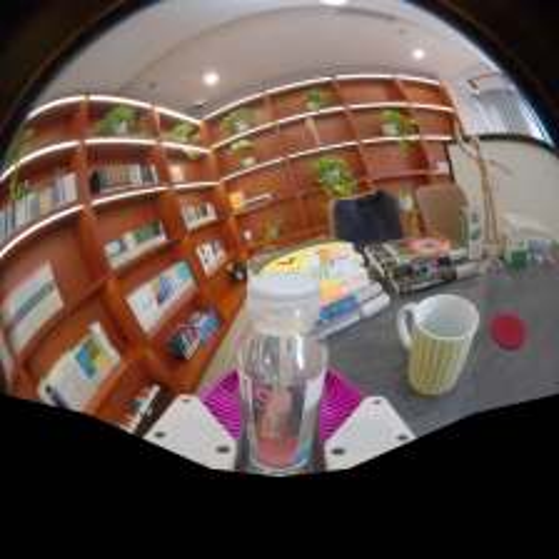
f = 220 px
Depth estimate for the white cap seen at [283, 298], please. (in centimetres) 8.3 centimetres or so.
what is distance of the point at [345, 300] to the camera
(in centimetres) I'd estimate 36.7 centimetres.
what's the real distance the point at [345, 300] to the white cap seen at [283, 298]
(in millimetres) Roughly 308 millimetres.
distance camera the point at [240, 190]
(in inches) The depth is 94.7 inches.
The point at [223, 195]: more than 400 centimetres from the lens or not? nope
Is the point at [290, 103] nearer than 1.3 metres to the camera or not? nope
